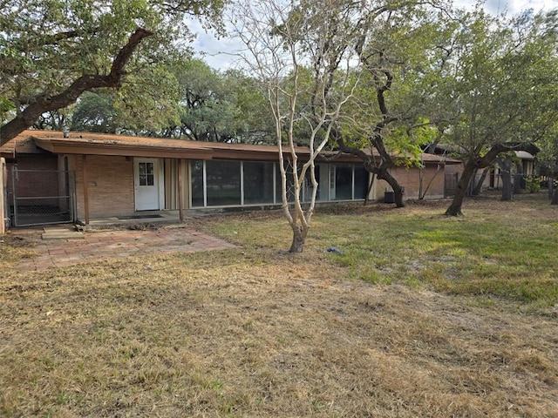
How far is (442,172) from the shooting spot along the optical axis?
21.1m

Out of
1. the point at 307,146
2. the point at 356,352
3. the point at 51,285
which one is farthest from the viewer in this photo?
the point at 307,146

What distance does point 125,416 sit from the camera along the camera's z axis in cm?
223

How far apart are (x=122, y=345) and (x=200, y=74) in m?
21.2

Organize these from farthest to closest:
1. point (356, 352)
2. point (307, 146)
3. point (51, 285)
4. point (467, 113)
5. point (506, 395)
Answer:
point (307, 146) > point (467, 113) > point (51, 285) > point (356, 352) > point (506, 395)

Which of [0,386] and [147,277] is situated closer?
[0,386]

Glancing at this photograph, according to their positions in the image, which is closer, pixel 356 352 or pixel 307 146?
pixel 356 352

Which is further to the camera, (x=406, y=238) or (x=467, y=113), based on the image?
(x=467, y=113)

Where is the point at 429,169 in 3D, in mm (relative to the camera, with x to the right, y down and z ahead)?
(8239, -2173, 20219)

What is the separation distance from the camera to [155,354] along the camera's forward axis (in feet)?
9.78

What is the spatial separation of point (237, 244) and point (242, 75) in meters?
4.70

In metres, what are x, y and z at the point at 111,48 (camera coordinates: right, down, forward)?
(-3.08, -2.95, 6.78)

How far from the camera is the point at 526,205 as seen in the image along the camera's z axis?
52.3 feet

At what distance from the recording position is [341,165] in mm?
16531

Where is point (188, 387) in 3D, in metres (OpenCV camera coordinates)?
(-0.62, 1.23, 2.53)

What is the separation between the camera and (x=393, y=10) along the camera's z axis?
33.0 feet

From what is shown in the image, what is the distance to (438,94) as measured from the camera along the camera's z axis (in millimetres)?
11094

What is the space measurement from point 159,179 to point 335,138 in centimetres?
633

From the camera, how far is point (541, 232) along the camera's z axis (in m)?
8.88

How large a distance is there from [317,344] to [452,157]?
21.3m

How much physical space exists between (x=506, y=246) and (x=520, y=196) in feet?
56.0

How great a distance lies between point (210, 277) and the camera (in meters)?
5.27

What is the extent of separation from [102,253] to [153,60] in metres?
4.39
